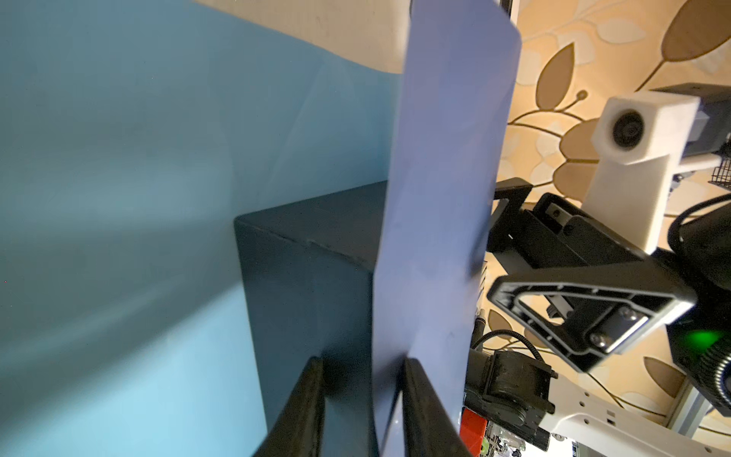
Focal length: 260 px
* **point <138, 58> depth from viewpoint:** 7.4 cm
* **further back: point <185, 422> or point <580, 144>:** Point <580, 144>
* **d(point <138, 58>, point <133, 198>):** 3.9 cm
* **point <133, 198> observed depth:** 8.0 cm
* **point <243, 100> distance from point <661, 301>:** 21.8 cm
